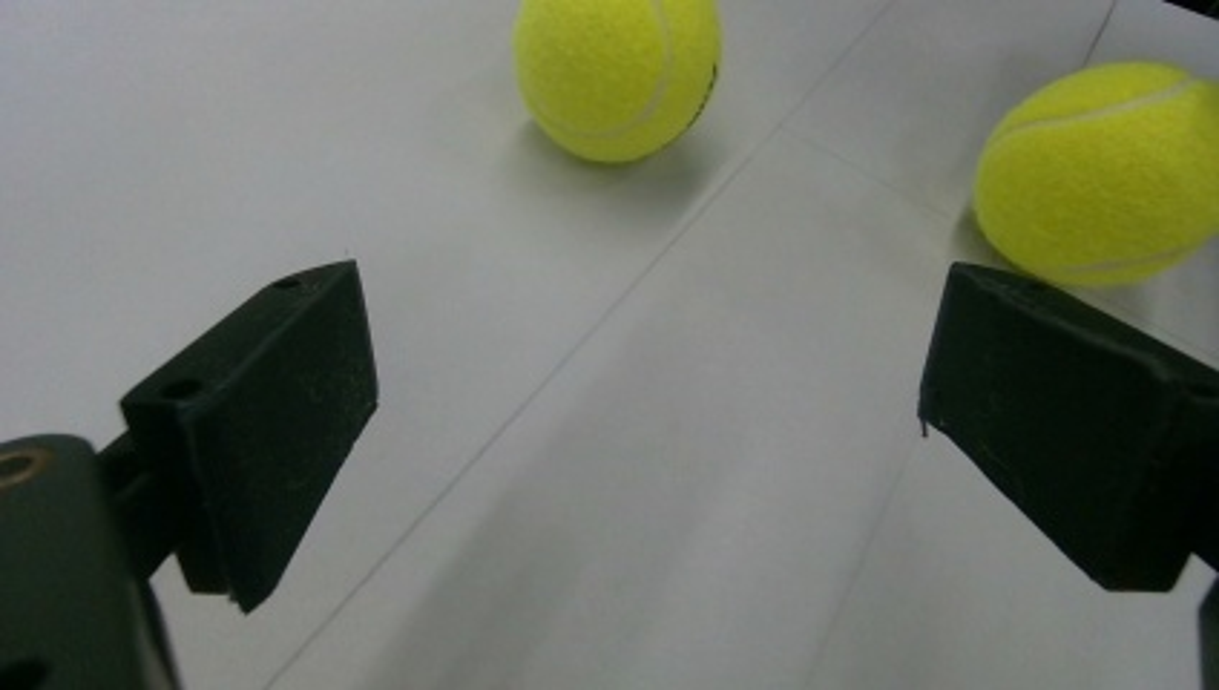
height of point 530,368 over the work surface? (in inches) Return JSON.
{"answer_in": 0.0}
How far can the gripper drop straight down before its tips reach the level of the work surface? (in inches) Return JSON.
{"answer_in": 2.5}
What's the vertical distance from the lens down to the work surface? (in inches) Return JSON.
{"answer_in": 5.9}
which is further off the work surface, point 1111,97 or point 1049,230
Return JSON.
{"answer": "point 1111,97"}
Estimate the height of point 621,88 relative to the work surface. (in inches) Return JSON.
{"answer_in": 1.7}
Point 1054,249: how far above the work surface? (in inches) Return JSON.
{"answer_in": 1.0}
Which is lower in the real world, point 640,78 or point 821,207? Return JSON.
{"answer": "point 821,207"}
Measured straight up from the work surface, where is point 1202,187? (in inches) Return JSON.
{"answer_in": 2.1}
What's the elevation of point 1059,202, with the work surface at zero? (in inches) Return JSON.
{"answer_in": 1.5}
